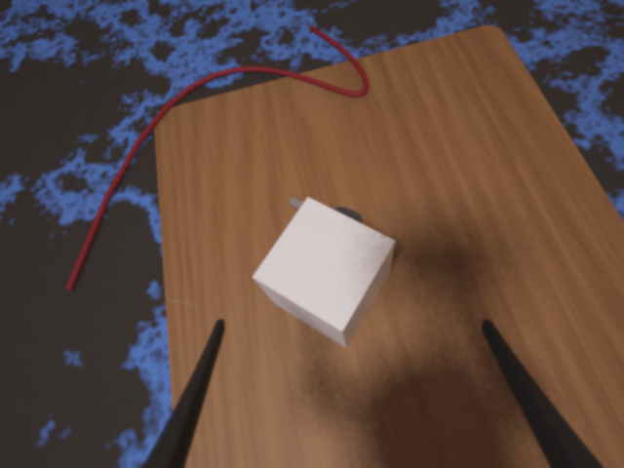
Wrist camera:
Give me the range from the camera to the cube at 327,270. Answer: 18.8 cm
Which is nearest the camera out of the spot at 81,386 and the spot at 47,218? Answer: the spot at 81,386
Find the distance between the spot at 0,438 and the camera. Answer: 22.3 cm
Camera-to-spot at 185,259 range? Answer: 25.5 cm
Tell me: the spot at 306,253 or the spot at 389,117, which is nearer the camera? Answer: the spot at 306,253
